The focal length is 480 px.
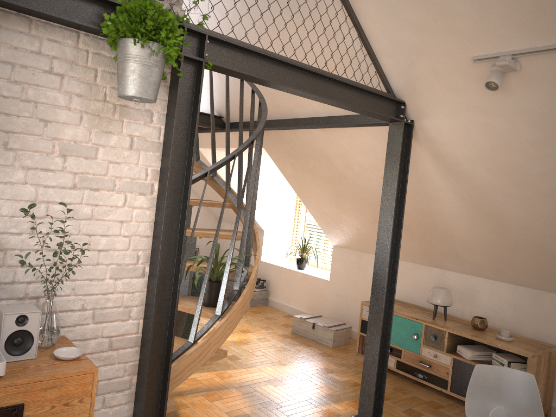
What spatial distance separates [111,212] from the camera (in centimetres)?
233

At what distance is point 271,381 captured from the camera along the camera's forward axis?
436cm

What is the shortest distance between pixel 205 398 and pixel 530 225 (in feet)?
9.68

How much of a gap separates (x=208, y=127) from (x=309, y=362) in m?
2.79

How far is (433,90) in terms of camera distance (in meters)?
3.40

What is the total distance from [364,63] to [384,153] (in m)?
0.97

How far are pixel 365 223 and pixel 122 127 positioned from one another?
3.60 m

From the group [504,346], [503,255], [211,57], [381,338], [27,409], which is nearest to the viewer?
[27,409]

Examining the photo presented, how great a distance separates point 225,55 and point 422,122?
69.8 inches

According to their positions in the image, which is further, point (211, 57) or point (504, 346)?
point (504, 346)

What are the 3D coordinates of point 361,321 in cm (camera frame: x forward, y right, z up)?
(518, 90, -144)

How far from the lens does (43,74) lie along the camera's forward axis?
82.5 inches

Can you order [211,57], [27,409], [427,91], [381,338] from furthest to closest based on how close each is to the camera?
[381,338] > [427,91] > [211,57] > [27,409]

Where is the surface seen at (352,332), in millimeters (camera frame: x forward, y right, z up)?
(5979, 928, -1796)

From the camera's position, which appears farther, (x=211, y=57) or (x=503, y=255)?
(x=503, y=255)

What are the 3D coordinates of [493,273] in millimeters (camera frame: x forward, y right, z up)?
(4654, 2088, -831)

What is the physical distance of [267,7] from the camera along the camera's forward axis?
3.77 m

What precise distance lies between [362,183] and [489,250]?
1.32 metres

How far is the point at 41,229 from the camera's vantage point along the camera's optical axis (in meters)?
2.13

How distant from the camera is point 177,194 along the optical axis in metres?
2.51

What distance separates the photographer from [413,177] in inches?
168

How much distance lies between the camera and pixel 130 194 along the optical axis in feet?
7.83

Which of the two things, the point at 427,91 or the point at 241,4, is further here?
the point at 241,4
